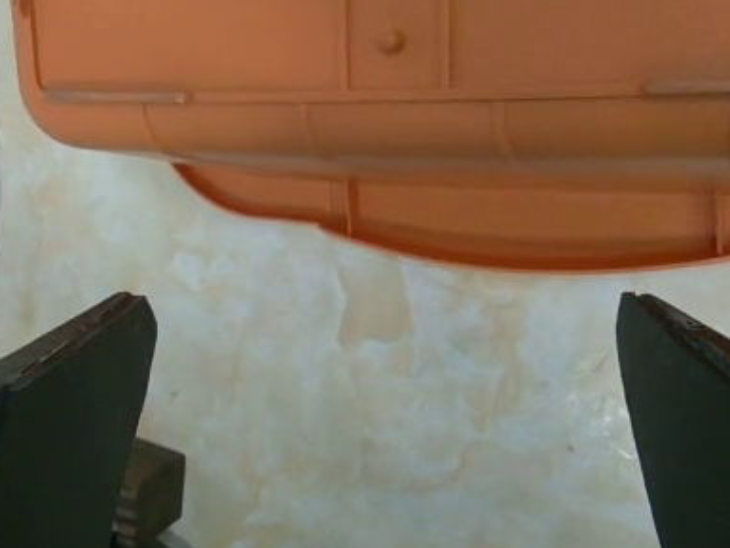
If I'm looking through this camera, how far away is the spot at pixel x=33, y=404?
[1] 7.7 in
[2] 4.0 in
[2] 4.0 in
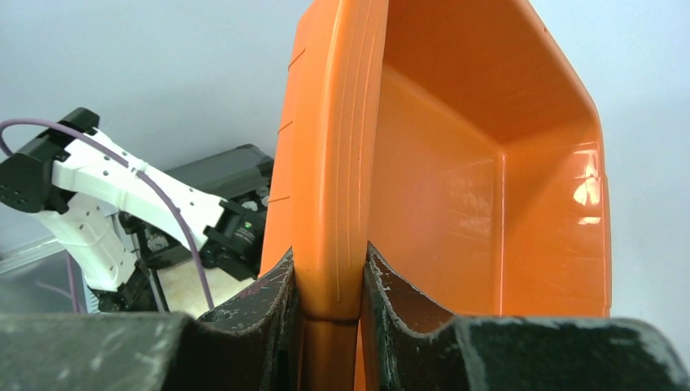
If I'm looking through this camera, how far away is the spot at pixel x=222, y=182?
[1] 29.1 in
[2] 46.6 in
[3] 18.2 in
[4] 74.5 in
[1] 29.1 in
